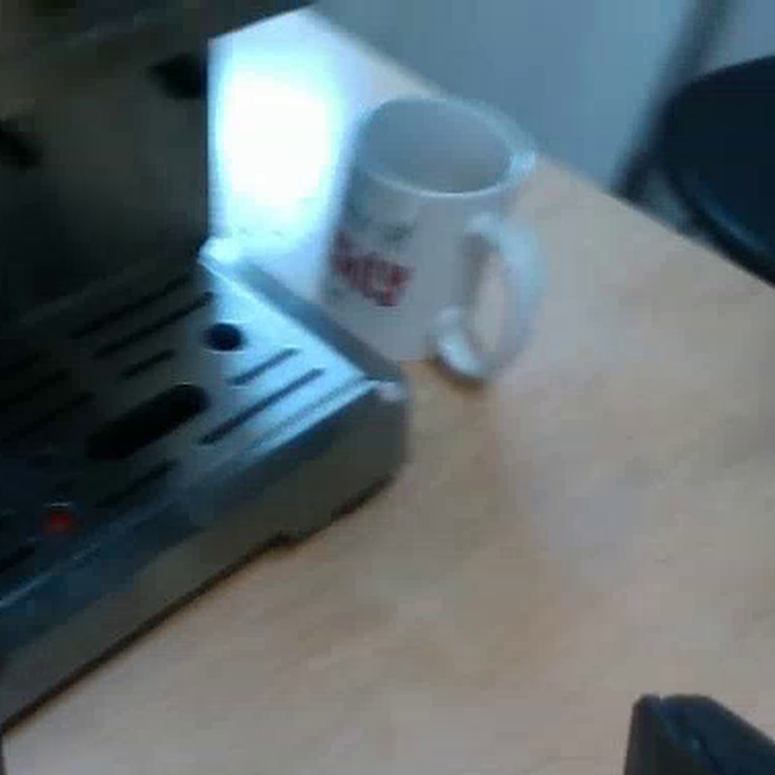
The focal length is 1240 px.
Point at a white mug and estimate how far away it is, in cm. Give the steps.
Position in the image: (440, 165)
Endpoints: (415, 358), (473, 105)
Apparent span = sqrt((473 - 415)^2 + (358 - 105)^2) = 260 px
Physical span: about 11.8 cm
Distance = focal length * physical span / apparent span = 1240 * 11.8 / 260 = 56.3 cm
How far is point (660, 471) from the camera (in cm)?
56.8
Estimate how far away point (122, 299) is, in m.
0.52
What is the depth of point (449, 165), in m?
0.60
